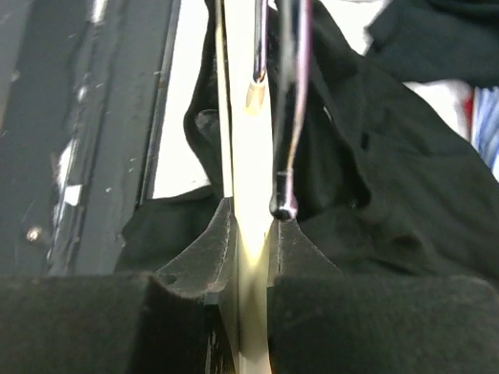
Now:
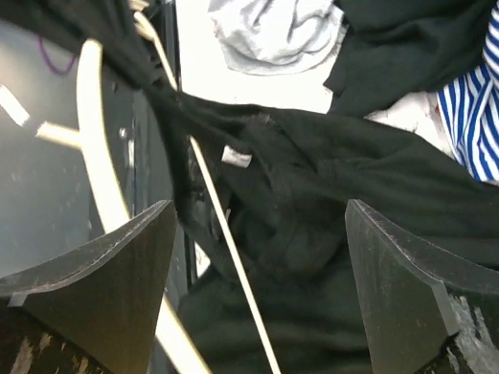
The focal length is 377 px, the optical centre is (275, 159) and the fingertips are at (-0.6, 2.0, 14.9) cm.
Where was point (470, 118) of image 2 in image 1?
out of view
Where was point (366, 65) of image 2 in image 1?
[425, 28]
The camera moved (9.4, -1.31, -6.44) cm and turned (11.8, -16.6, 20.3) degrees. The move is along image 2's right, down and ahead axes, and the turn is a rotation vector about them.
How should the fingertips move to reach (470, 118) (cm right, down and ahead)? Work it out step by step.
In image 1: out of view, so can't triangulate
Estimated depth ≈ 31.5 cm
Right of the camera ≈ 16.5 cm
Down from the camera ≈ -3.5 cm
Offset = (right, down, depth) - fingertips = (16.5, -3.5, 31.5) - (-0.6, 2.0, 14.9) = (17.1, -5.5, 16.6) cm
Would the fingertips close on that exact spot? no
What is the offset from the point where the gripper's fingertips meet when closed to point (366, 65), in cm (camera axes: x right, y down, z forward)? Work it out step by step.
In image 1: (425, 28)
Lens distortion: small
Without the rotation = (425, 28) rotated by (-11.8, 16.6, -20.3) degrees = (504, 30)
Shift in x = 504 - 366 = 138 px
Pixels from centre = 504 - 275 = 229 px
Depth = (focal length * move right - pixels from centre * move ahead) / shift = (377 * 9.4 - 229 * (-6.44)) / 138 = (3543.8 - (-1474.76)) / 138 = 5018.56 / 138 = 36.4 cm
Right of the camera = (x - centre x) * depth / focal length = (366 - 275) * 36.4 / 377 = 8.8 cm
Down from the camera = (y - centre y) * depth / focal length = (65 - 159) * 36.4 / 377 = -9.1 cm
Offset = (right, down, depth) - fingertips = (8.8, -9.1, 36.4) - (-0.6, 2.0, 14.9) = (9.4, -11.1, 21.5) cm
Would the fingertips close on that exact spot? no
